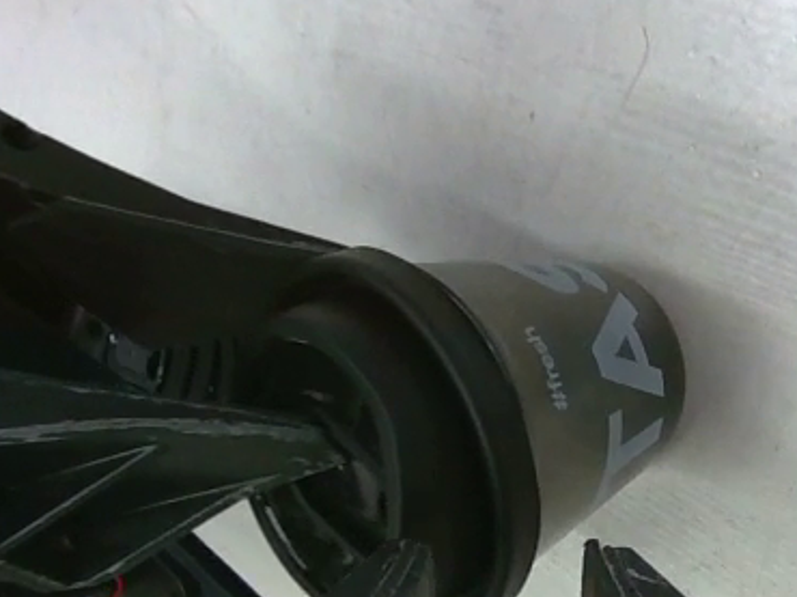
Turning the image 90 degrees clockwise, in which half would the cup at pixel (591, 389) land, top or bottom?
Bottom
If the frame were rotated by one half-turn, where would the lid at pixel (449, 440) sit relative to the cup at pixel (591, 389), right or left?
Right
